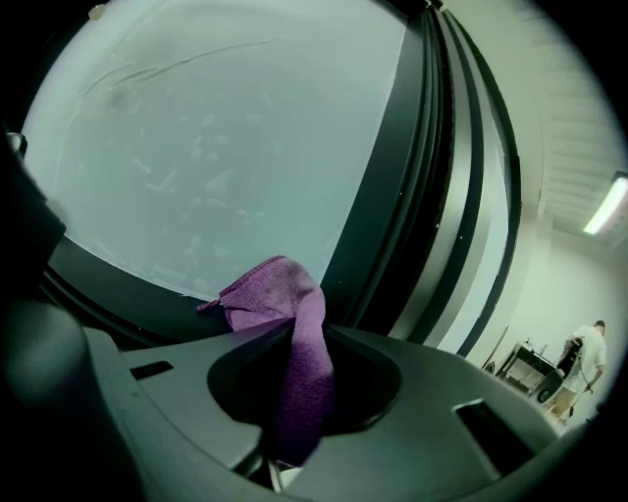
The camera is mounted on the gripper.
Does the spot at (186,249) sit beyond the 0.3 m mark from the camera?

no

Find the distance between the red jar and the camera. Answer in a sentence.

I'd need a view that shows the red jar, and this one doesn't.

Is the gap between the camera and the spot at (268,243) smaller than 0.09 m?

no

